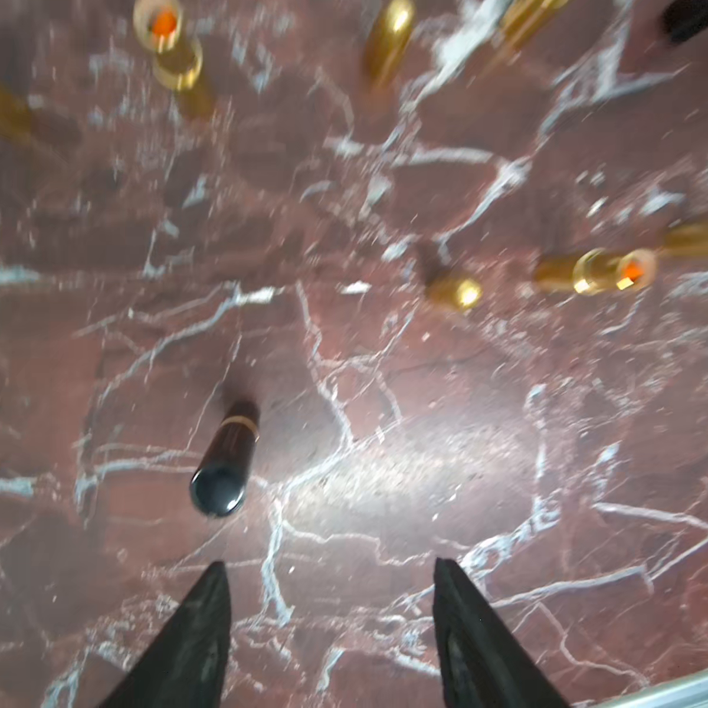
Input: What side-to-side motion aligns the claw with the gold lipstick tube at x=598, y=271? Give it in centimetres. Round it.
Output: 12 cm to the right
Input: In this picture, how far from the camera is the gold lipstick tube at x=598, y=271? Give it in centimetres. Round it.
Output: around 18 cm
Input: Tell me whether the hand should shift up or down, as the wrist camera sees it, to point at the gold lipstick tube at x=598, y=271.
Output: up
